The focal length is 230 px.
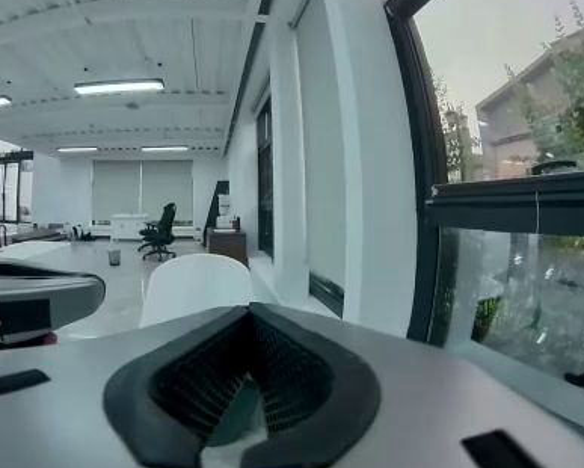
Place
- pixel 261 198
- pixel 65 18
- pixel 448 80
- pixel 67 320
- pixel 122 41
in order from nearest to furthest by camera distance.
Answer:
pixel 67 320
pixel 448 80
pixel 65 18
pixel 122 41
pixel 261 198

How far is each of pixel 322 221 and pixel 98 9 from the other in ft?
8.15

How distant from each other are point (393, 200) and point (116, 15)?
2.36 metres

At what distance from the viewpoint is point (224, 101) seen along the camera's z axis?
3107 mm

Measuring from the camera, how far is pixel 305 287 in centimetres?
166.9

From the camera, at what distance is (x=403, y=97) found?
71.6 centimetres

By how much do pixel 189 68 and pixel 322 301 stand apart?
3047 mm

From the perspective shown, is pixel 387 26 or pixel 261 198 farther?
pixel 261 198

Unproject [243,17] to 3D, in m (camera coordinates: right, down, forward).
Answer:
(-0.332, -1.788, 1.361)

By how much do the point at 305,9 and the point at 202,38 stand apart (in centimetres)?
127.1

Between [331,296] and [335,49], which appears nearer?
[335,49]

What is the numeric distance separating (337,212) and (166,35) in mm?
2437

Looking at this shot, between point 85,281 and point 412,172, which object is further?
point 412,172

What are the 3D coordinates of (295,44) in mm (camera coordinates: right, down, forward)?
(80, -1457, 1427)

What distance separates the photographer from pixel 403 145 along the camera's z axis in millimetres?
728

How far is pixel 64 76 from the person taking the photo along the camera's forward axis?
1.65 metres

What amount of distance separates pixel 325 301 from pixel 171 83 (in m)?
3.37

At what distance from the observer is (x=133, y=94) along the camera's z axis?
8.404ft

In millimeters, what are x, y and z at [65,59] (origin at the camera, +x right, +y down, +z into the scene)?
(-2630, -1989, 1381)

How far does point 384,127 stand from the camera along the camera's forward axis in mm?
690

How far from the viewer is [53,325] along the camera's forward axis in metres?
0.09

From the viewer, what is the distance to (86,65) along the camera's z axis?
163.3 cm

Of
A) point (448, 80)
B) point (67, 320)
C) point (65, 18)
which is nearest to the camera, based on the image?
point (67, 320)
